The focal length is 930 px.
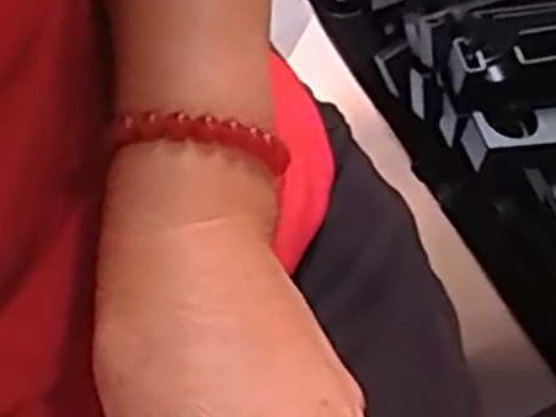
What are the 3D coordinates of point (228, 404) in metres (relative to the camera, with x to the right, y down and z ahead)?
(-0.013, 0.052, 0.253)

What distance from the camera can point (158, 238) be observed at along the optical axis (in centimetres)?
26.5

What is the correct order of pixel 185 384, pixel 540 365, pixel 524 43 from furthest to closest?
1. pixel 540 365
2. pixel 524 43
3. pixel 185 384

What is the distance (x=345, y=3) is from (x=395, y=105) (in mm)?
81

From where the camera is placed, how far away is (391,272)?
39.8 centimetres

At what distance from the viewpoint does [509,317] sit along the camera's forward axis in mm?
641

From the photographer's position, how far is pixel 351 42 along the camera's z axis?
0.656 meters

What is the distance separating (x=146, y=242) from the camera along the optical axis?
26.5 cm

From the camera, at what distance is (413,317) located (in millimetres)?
398

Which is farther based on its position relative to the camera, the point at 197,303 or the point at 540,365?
the point at 540,365

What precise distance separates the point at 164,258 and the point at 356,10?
0.433 metres

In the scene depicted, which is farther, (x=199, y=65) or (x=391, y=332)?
(x=391, y=332)

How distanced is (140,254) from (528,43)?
0.365 meters

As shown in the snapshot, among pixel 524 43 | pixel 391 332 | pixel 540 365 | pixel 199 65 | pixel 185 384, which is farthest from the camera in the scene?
pixel 540 365

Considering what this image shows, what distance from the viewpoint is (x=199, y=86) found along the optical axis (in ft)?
0.905

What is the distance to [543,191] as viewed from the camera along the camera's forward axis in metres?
0.571

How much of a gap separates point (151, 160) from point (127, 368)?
58 mm

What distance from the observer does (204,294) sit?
10.38 inches

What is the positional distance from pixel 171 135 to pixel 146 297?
0.152 feet

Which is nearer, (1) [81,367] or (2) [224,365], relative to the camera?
(2) [224,365]

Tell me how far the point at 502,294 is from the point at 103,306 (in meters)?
0.427

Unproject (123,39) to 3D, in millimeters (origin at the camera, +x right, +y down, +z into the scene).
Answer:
(-45, -49, 277)

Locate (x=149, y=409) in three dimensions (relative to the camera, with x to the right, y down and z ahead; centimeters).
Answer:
(-3.4, 5.3, 25.4)
